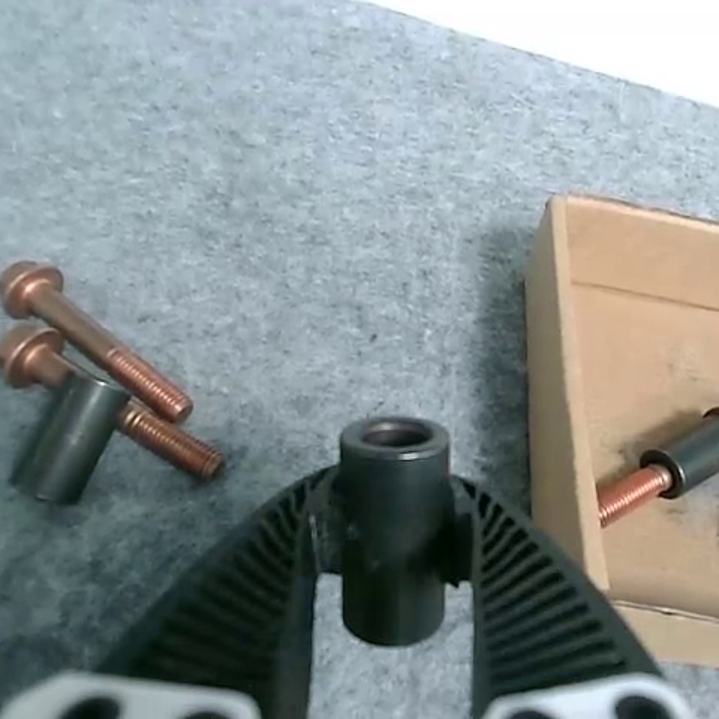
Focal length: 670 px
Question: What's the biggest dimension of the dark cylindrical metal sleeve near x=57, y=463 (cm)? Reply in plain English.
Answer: That's around 3.3cm.

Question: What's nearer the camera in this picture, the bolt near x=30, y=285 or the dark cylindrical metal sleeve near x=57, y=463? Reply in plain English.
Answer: Should be the dark cylindrical metal sleeve.

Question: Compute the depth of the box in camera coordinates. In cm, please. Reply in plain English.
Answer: Estimated at 28.0cm.

